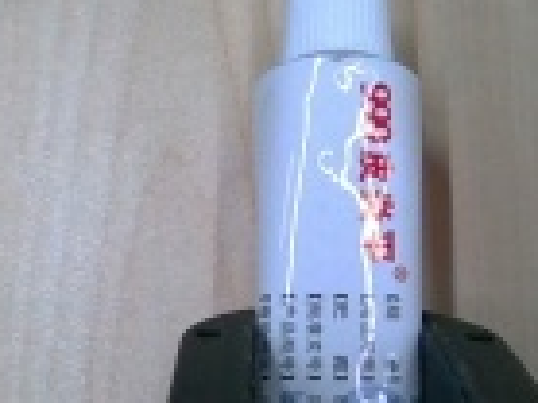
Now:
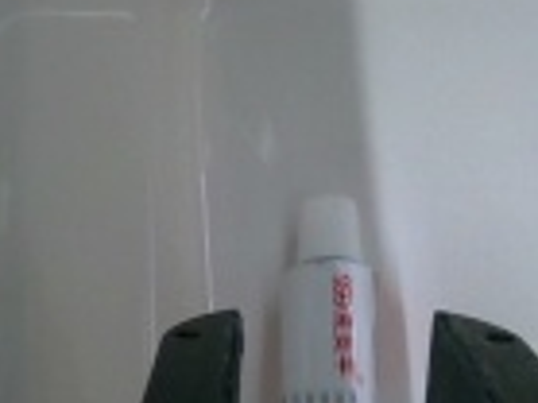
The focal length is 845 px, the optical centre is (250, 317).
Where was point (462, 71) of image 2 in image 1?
out of view
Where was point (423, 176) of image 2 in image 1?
out of view
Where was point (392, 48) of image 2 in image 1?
out of view
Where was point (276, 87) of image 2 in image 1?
out of view
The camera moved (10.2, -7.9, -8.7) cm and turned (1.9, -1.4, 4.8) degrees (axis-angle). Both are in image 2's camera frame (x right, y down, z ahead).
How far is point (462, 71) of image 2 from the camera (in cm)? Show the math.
Same point in image 1: out of view, so can't triangulate
Estimated depth ≈ 21.7 cm
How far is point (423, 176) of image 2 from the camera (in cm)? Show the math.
Same point in image 1: out of view, so can't triangulate
Estimated depth ≈ 21.2 cm
